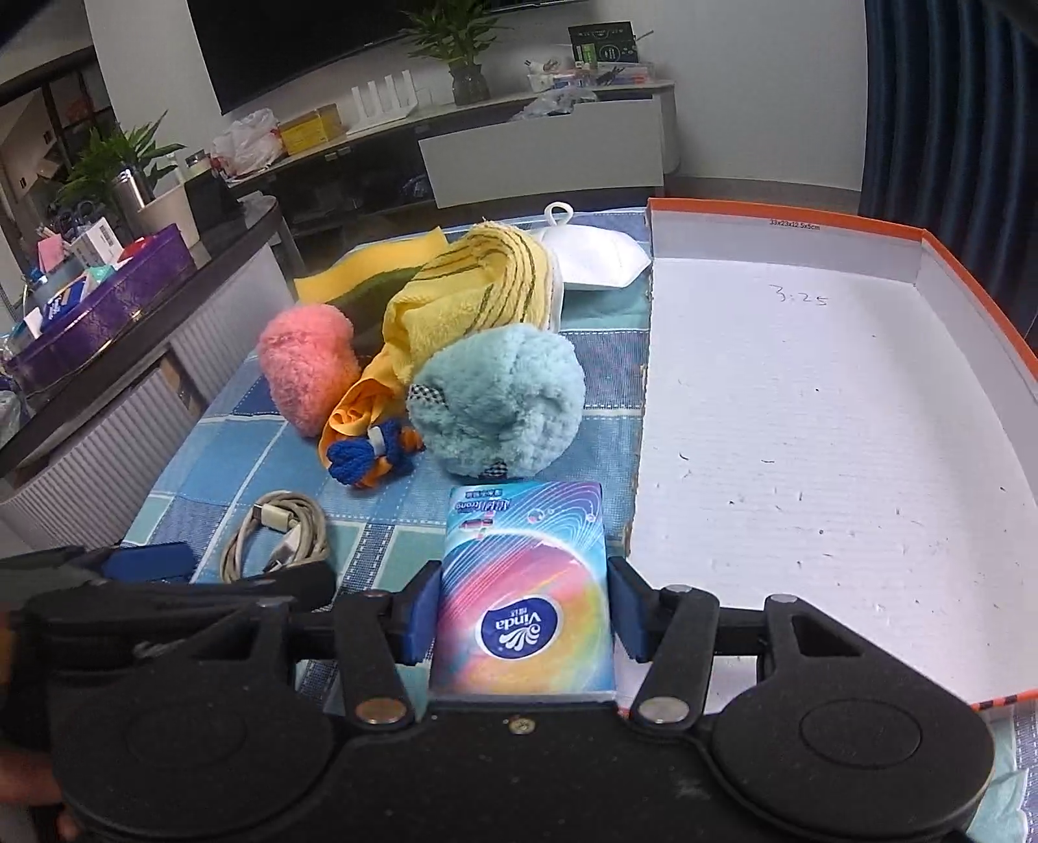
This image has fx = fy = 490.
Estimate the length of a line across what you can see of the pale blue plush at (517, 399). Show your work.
Physical span ≈ 7.4 cm
Edges: (423, 438), (583, 372)
Apparent span = √((583 - 423)² + (438 - 372)²) = 173 px
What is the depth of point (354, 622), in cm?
8.3
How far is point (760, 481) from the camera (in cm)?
18.9
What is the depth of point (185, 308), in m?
0.446
